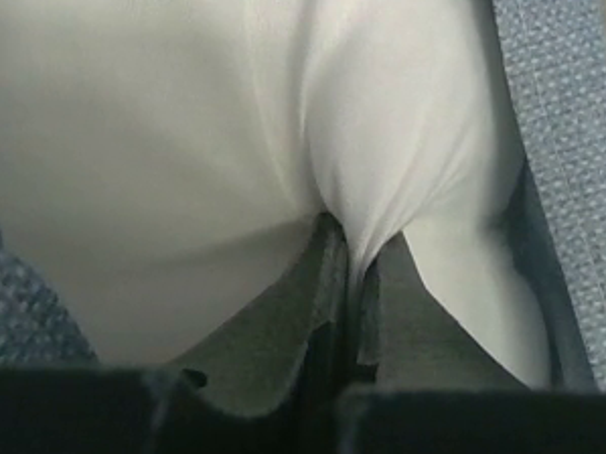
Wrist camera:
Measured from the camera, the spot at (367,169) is 13.6 cm away.
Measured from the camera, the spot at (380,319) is 9.6 cm away.
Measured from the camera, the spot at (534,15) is 13.9 cm away.
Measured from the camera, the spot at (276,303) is 10.3 cm away.
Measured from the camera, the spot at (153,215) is 14.2 cm away.
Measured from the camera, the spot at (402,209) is 13.6 cm away.
